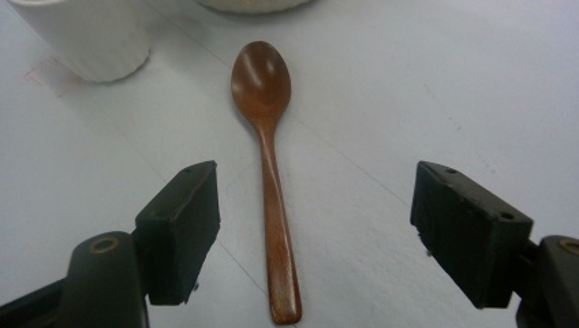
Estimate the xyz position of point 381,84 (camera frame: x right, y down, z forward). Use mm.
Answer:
(69, -59, 220)

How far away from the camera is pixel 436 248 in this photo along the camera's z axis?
87 mm

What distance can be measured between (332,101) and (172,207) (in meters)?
0.16

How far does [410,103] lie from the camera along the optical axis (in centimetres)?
21.2

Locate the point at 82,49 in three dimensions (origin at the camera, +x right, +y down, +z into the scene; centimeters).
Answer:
(-13.6, -7.5, 19.4)

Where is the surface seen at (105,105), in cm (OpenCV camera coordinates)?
(-13.5, -4.2, 21.7)

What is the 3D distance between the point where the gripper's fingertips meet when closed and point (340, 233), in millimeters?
71

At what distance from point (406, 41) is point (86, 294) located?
258 millimetres

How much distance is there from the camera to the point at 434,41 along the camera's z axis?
0.24 m

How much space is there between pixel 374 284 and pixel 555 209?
0.393 ft

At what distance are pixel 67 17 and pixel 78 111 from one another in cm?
6.8

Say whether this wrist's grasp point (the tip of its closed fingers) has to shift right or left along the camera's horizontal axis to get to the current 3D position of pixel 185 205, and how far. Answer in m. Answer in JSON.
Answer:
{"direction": "left", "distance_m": 0.034}

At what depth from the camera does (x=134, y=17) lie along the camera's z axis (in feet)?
0.69

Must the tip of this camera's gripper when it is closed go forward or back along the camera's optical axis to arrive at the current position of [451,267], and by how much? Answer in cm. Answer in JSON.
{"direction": "back", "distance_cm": 3.1}

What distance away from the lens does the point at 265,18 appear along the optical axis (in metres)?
0.26

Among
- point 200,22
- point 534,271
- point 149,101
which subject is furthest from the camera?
point 200,22

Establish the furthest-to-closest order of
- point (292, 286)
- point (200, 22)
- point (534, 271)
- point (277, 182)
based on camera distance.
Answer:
point (200, 22) > point (277, 182) > point (292, 286) > point (534, 271)

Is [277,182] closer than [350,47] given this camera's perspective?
Yes

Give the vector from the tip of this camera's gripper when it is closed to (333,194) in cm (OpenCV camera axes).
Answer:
(1.9, 1.3, 6.9)

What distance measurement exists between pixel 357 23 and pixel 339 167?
0.14 meters

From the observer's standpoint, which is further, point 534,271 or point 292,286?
point 292,286

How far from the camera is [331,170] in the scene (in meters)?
0.19

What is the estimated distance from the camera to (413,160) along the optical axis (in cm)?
19.1

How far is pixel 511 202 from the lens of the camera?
0.583 feet

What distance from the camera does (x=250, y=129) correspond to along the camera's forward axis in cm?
20.5

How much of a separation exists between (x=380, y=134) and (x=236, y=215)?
0.11 meters

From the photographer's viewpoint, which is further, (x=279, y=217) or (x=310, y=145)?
(x=310, y=145)
